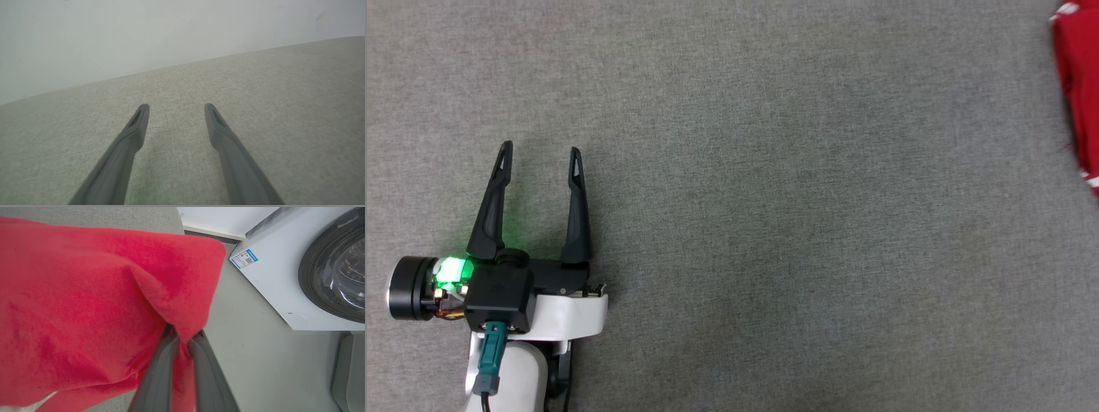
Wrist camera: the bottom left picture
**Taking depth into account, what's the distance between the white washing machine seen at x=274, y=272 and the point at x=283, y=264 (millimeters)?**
approx 46mm

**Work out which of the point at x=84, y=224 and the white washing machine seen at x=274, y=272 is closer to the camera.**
Should be the point at x=84, y=224.

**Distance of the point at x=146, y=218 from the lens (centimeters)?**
I'd say 19.3cm.

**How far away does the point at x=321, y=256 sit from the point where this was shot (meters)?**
Estimated at 0.422m.

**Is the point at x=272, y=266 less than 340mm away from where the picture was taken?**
no

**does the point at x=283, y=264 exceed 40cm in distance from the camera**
yes

